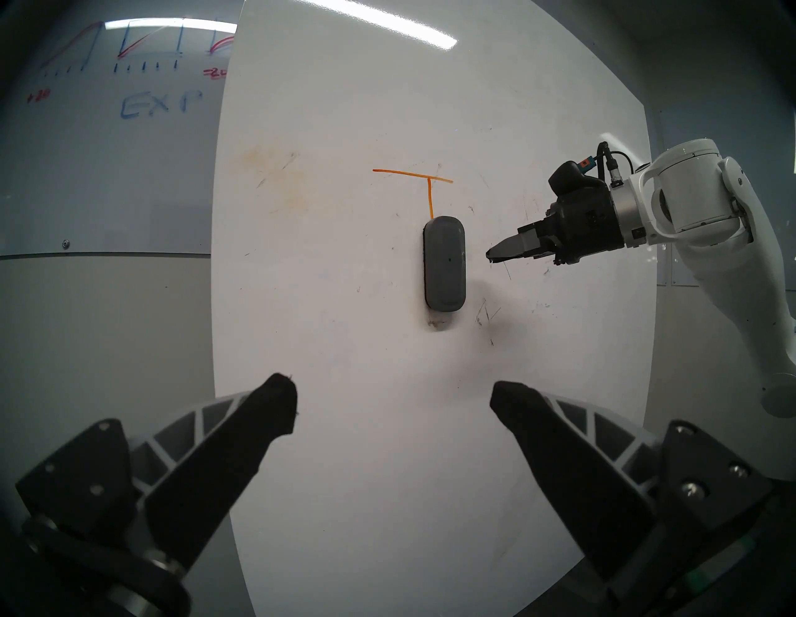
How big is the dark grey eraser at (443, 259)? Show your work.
Physical size ~ 12.4 cm
Edge pixels: (443, 216), (445, 311)
Size in pixels = sqrt((445 - 443)**2 + (311 - 216)**2) = 95 px
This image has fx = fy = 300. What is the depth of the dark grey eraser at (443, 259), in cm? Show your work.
Depth = focal length * physical size / size in pixels = 300 * 12.4 / 95 = 39.2 cm
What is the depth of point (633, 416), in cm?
83.3
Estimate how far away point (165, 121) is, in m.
0.438
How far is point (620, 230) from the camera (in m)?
0.296
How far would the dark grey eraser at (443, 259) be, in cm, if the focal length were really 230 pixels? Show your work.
Depth = focal length * physical size / size in pixels = 230 * 12.4 / 95 = 30.0 cm
